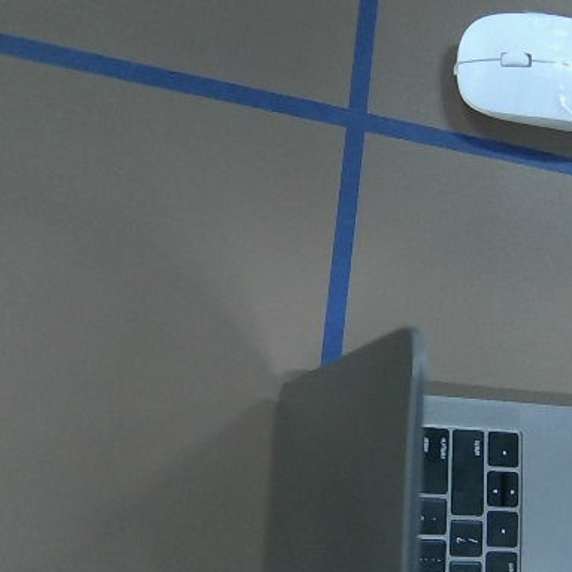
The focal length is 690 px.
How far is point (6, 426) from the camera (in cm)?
29.8
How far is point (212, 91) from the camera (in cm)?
33.6
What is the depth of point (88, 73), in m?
0.33
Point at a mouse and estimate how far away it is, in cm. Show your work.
Location: (532, 69)
Endpoints: (545, 125), (564, 16)
Span in the image = √((564 − 545)² + (125 − 16)²) = 111 px
Physical span ≈ 6.0 cm
Depth = focal length × physical span / span in the image = 690 × 6.0 / 111 = 37.3 cm
